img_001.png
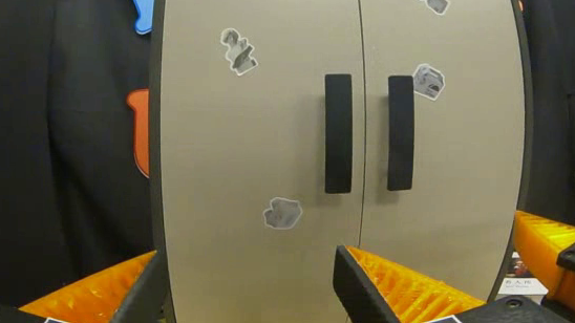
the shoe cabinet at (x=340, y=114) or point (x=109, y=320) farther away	shoe cabinet at (x=340, y=114)
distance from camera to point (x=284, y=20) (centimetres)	33.9
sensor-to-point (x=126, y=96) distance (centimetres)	82.0
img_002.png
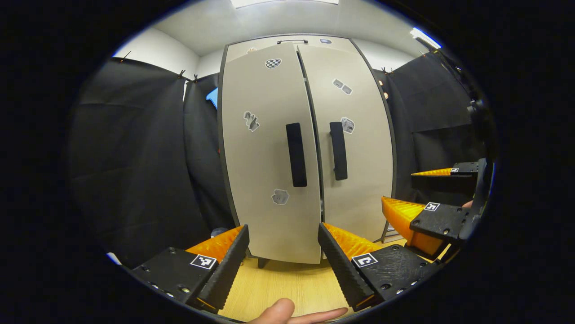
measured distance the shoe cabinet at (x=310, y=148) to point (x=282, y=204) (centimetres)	15.5
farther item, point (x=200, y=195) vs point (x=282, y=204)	point (x=200, y=195)
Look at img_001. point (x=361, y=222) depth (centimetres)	37.3
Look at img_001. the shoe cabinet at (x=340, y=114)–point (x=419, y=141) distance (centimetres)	10.2
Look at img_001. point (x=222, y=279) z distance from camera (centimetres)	38.0
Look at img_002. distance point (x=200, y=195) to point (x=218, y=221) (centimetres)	24.7
